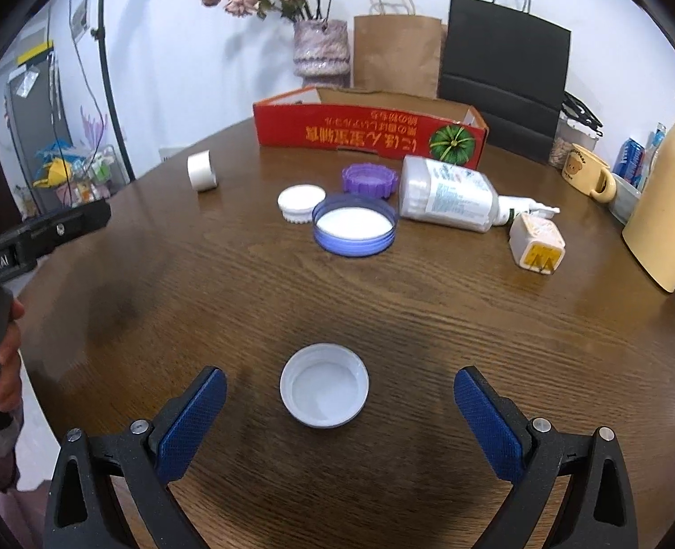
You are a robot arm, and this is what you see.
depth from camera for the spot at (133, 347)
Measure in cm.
14.0 cm
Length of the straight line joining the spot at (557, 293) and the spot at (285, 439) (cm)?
22.2 cm
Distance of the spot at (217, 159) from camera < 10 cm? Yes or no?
no
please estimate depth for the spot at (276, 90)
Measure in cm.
64.9 cm
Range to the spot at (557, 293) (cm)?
16.9 cm
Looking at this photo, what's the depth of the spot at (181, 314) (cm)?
16.0 cm
